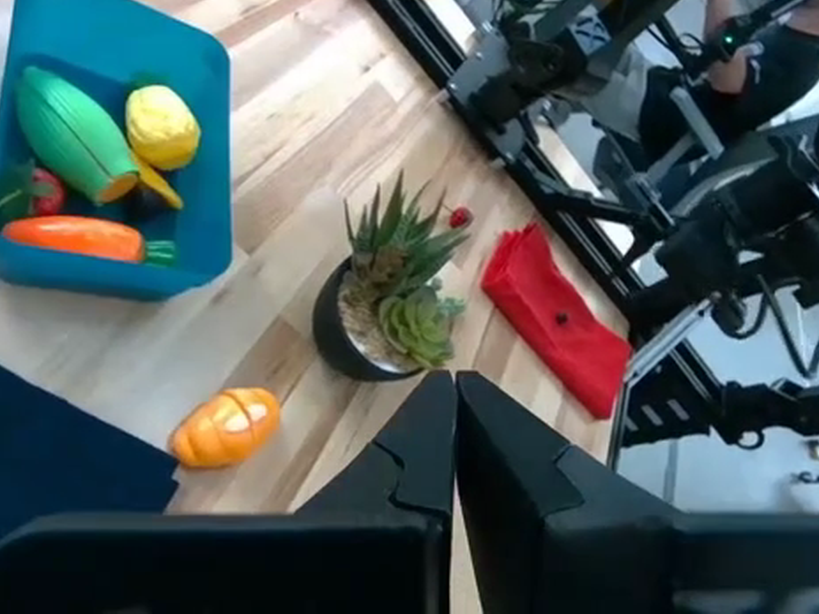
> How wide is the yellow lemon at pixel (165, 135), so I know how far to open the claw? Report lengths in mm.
About 42 millimetres.
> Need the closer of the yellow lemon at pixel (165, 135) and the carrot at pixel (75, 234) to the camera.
The carrot.
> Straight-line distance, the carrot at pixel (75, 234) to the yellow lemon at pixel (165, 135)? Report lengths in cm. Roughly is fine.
About 9 centimetres.
